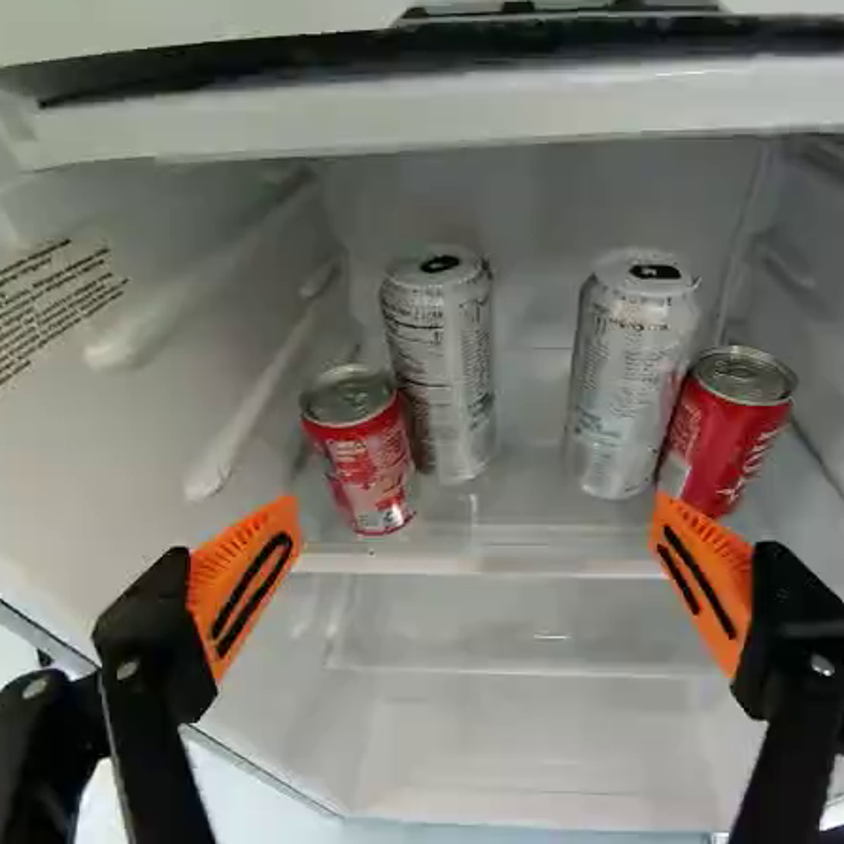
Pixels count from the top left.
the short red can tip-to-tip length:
11 centimetres.
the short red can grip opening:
5 centimetres.
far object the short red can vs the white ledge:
The short red can.
